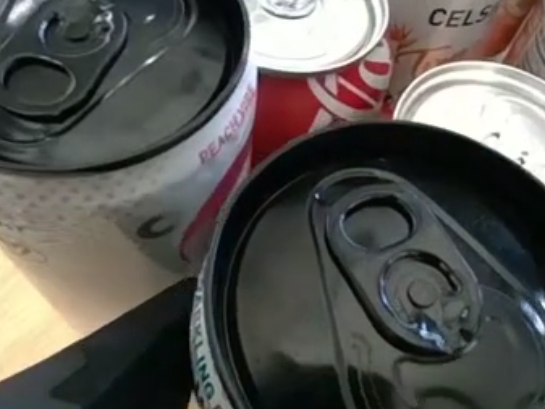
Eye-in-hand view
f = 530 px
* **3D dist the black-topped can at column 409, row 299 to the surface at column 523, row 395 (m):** 0.019
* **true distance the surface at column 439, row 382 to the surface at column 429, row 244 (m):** 0.019
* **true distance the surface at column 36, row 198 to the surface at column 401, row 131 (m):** 0.056
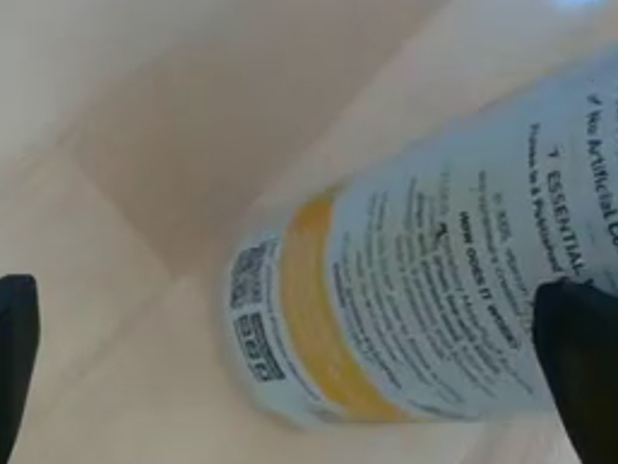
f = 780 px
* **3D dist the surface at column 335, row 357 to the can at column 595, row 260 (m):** 0.061
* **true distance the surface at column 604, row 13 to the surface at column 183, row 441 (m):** 0.271
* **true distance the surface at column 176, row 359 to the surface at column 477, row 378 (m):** 0.078
